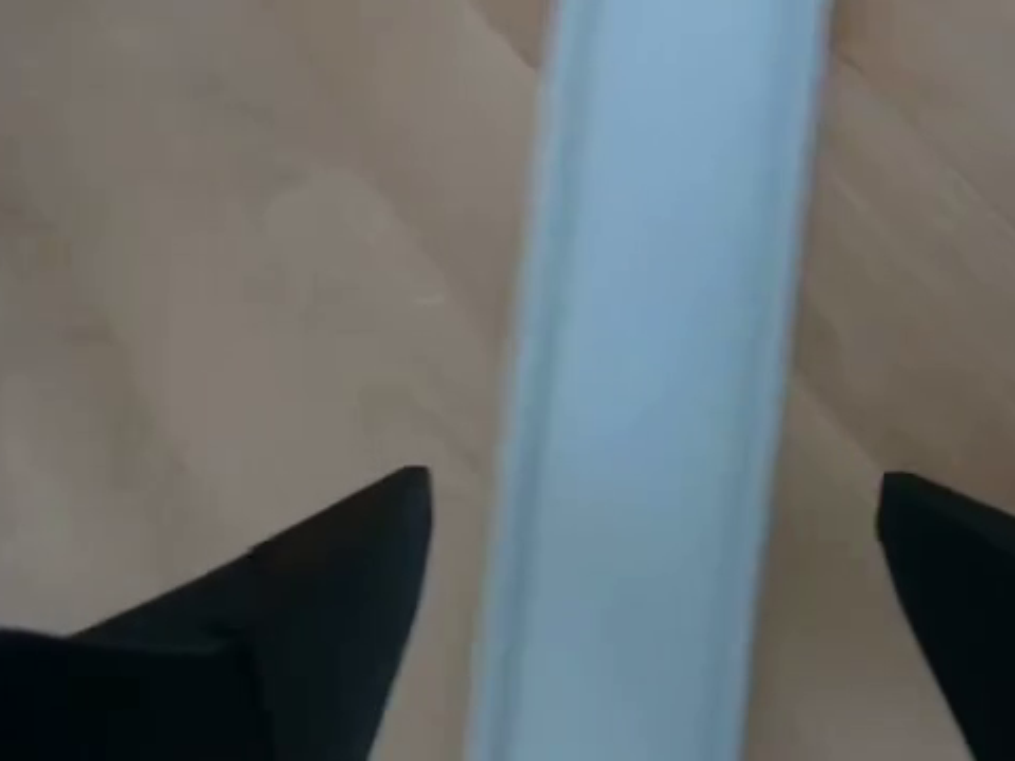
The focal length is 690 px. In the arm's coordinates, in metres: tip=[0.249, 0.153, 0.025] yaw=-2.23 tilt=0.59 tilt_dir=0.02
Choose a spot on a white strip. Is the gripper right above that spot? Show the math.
White strip: pixel (671, 187)
Where the gripper would land: (689, 488)
Error right in the picture ≈ -0.003 m
Error up in the picture ≈ 0.061 m
Picture right, in the arm's axes = (cos(yaw), sin(yaw)) = (cos(-2.23), sin(-2.23)) = (-0.612, -0.790)
Picture up, in the arm's axes = (-sin(yaw), cos(yaw)) = (0.790, -0.612)
Move = error right * picture right + error up * picture up = -0.003 * (-0.612, -0.790) + 0.061 * (0.790, -0.612) = (0.050, -0.035) m
Goal = tip + move = (0.249, 0.153) + (0.050, -0.035) = (0.299, 0.118) m
Length of the move = sqrt(0.050^2 + (-0.035)^2) = 0.061 m
Lined up (within 0.02 m)? 0.061 >= 0.02, so no
